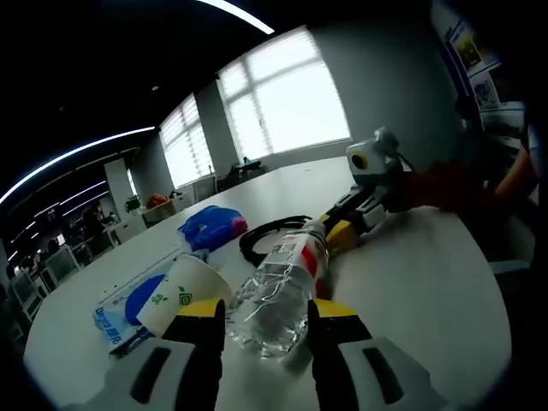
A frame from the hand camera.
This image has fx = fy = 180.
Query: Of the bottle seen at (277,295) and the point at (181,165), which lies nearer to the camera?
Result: the bottle seen at (277,295)
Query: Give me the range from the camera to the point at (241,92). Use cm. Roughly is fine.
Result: 227 cm
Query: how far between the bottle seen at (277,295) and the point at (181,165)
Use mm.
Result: 4175 mm
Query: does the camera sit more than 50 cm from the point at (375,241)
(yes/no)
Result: no
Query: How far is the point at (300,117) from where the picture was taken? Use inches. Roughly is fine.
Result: 82 in
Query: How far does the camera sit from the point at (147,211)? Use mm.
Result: 2474 mm
